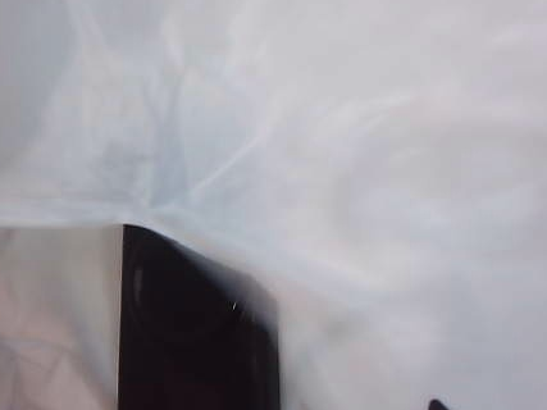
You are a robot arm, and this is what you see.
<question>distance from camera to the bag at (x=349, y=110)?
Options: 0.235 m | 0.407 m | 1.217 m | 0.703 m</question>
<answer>0.235 m</answer>
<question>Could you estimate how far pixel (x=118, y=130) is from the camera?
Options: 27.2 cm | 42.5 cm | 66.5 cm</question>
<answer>27.2 cm</answer>
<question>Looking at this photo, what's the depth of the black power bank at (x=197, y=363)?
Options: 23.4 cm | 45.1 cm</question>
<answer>23.4 cm</answer>
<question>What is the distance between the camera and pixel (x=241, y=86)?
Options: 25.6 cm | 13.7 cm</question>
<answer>25.6 cm</answer>
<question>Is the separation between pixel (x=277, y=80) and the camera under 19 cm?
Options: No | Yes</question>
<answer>No</answer>
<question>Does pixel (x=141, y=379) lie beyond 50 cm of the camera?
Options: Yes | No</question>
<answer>No</answer>
